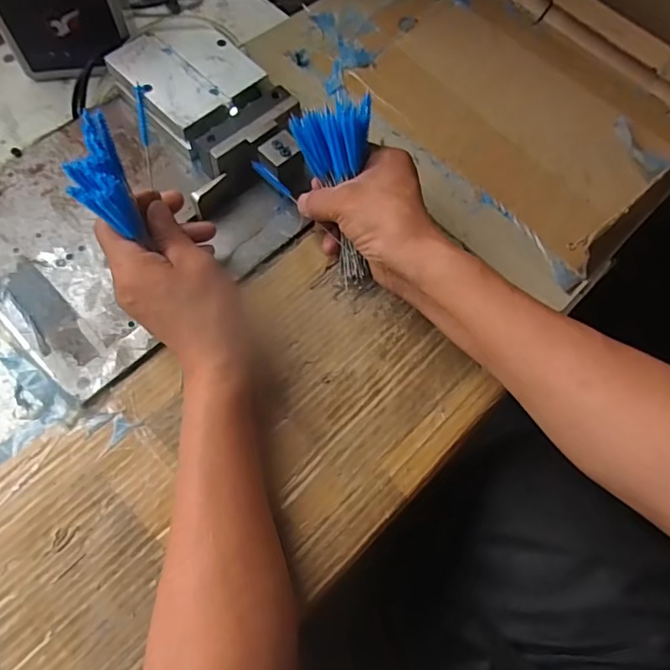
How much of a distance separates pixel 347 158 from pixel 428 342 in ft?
0.513

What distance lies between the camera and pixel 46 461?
1.227 feet

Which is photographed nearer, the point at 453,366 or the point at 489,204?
the point at 453,366

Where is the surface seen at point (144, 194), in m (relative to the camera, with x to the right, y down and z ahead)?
(-0.135, -0.099, 0.371)

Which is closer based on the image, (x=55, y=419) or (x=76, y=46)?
(x=55, y=419)

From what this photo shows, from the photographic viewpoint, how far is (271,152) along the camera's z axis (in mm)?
433

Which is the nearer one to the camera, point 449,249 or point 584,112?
point 449,249

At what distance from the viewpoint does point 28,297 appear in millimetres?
414

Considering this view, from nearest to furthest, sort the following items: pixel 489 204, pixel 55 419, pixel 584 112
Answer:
pixel 55 419
pixel 489 204
pixel 584 112

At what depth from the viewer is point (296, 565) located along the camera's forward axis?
1.174 ft

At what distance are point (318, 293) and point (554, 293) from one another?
0.202m

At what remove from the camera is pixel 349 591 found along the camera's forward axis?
425 mm

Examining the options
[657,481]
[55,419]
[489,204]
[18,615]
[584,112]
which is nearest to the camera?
[657,481]

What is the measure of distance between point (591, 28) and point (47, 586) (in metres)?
0.708

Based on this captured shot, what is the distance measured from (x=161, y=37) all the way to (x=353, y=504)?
44.0cm

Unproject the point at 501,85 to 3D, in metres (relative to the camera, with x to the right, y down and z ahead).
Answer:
(0.169, -0.254, 0.534)

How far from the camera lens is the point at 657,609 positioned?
41.4cm

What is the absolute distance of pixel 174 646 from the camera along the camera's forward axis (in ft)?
0.917

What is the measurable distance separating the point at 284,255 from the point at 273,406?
0.131 metres

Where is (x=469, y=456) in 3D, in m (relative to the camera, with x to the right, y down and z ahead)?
(0.117, 0.105, 0.456)

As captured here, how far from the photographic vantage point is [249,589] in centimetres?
30.1

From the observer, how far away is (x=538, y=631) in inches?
16.50

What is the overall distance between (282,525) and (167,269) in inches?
7.57
